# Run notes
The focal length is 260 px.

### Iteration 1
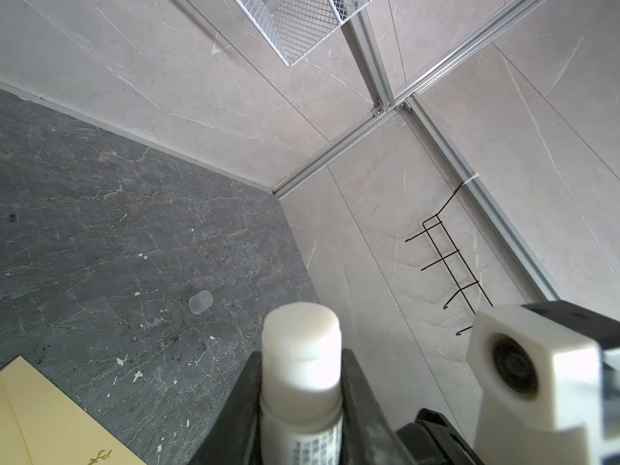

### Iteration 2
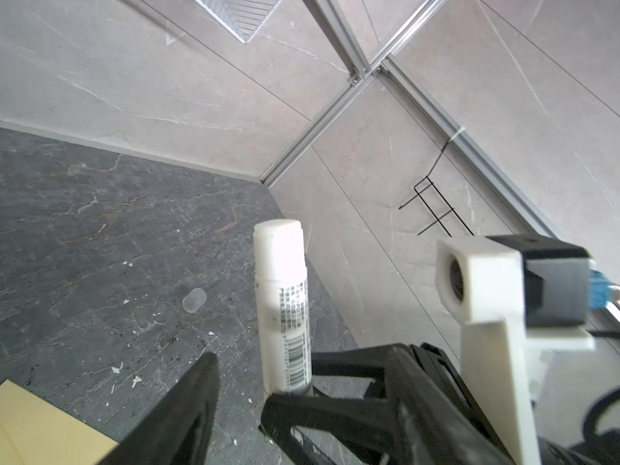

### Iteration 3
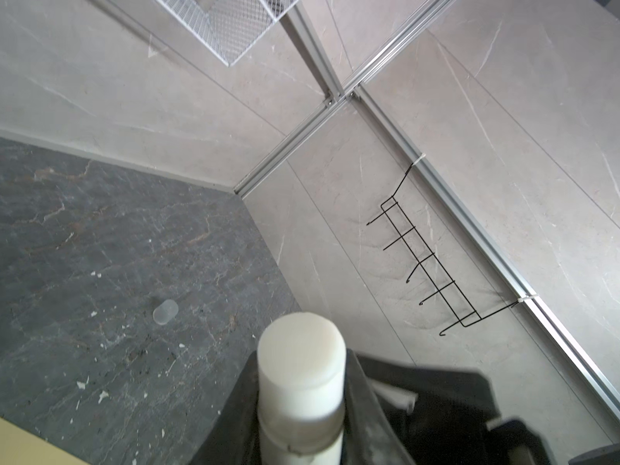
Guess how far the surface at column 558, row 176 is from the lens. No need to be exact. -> ~23in.
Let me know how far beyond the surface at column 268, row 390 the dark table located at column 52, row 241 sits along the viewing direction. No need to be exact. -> ~10in.
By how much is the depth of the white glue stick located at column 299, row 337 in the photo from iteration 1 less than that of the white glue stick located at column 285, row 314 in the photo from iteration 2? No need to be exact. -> 2in.
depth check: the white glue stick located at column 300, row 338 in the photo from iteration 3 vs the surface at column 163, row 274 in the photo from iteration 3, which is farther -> The surface at column 163, row 274 in the photo from iteration 3.
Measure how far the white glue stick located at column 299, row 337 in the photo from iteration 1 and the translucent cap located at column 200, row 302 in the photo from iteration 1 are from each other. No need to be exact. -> ~14in.
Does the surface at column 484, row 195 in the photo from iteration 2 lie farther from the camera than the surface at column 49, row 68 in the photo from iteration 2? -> Yes.
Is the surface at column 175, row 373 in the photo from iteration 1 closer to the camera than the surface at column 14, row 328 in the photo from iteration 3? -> No.
